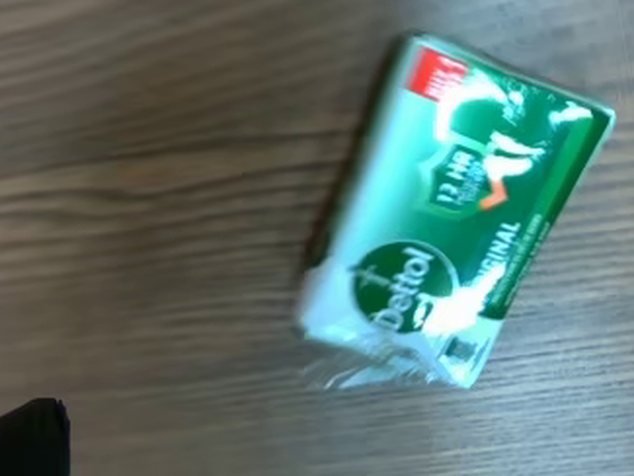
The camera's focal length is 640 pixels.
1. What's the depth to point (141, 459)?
Around 23.3 centimetres.
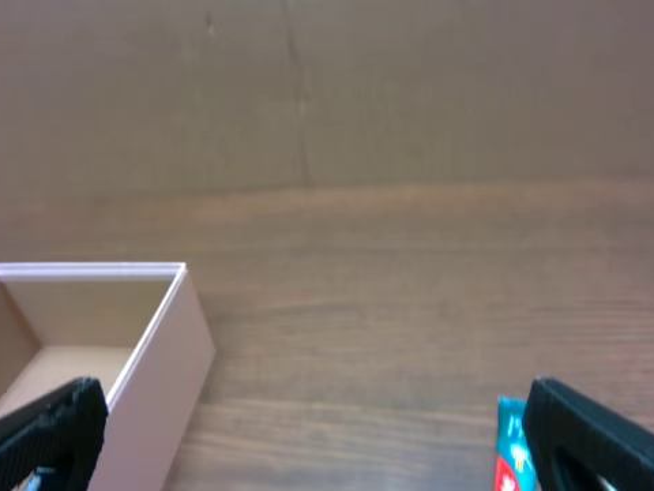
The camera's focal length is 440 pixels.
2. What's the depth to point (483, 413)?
Around 33.3 centimetres.
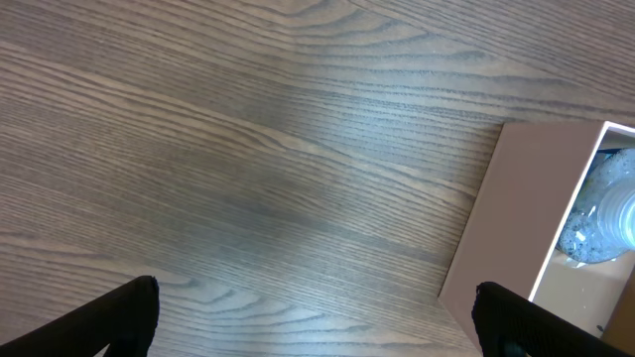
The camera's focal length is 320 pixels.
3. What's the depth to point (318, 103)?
Around 28.7 centimetres.
